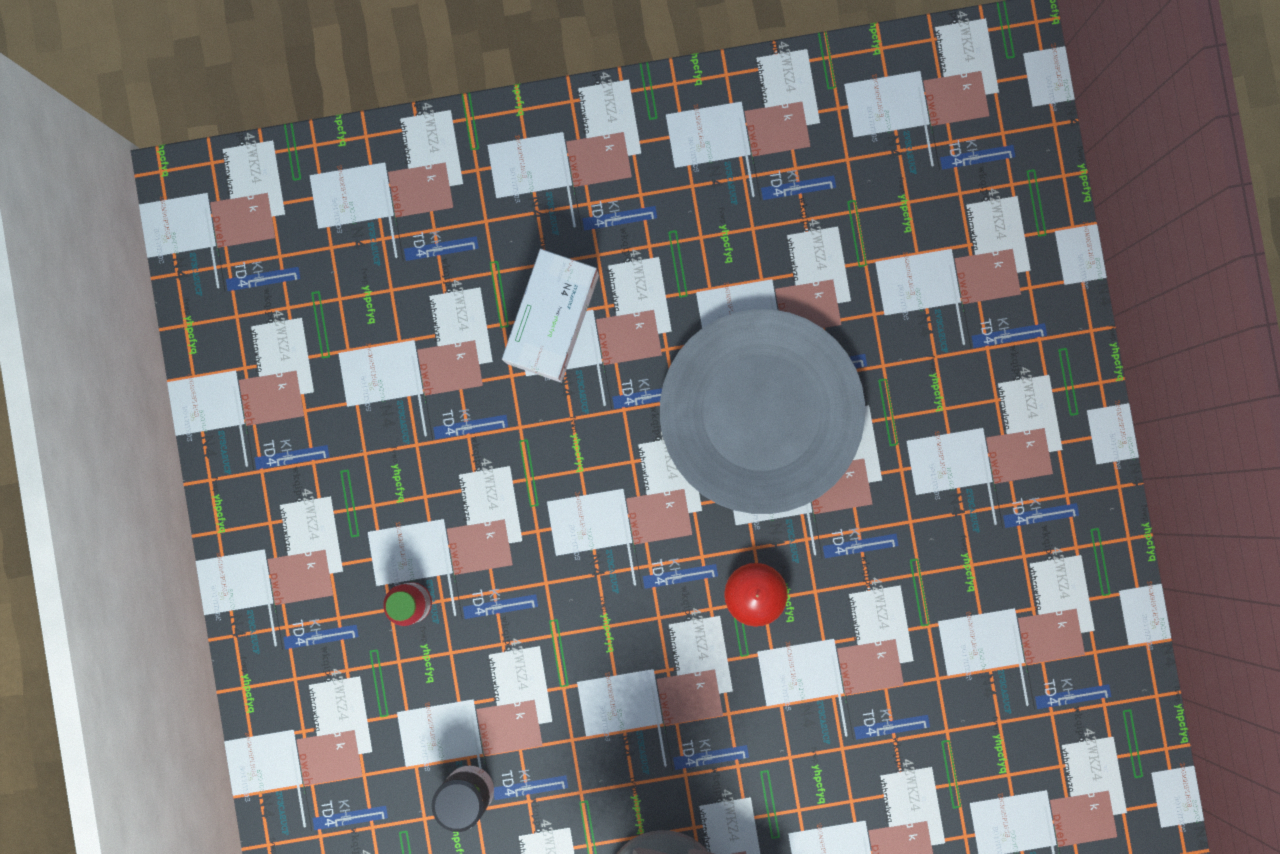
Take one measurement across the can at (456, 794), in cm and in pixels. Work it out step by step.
Real span ~ 5.0 cm
Edges: (442, 785), (483, 812)
Apparent span = sqrt((483 - 442)**2 + (812 - 785)**2) = 49 px
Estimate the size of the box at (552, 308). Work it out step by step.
Real span ~ 12.5 cm
Edges: (531, 371), (570, 259)
Apparent span = sqrt((570 - 531)**2 + (371 - 259)**2) = 119 px
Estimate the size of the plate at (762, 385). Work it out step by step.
Real span ~ 21.9 cm
Edges: (762, 309), (762, 513)
Apparent span = 513 - 309 = 204 px
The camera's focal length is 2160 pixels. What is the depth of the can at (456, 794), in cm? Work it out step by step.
Depth = focal length * real span / apparent span = 2160 * 5.0 / 49 = 220.4 cm
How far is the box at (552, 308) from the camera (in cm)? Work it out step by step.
Depth = focal length * real span / apparent span = 2160 * 12.5 / 119 = 226.9 cm
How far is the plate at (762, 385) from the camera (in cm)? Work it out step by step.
Depth = focal length * real span / apparent span = 2160 * 21.9 / 204 = 231.9 cm
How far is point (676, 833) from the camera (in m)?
2.311
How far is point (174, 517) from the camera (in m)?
2.284
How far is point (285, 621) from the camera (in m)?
2.344
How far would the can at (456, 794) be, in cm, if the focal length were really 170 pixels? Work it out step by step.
Depth = focal length * real span / apparent span = 170 * 5.0 / 49 = 17.3 cm
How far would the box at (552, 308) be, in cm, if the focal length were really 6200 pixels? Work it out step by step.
Depth = focal length * real span / apparent span = 6200 * 12.5 / 119 = 651.3 cm
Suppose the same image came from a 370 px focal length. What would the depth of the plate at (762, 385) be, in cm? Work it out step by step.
Depth = focal length * real span / apparent span = 370 * 21.9 / 204 = 39.7 cm
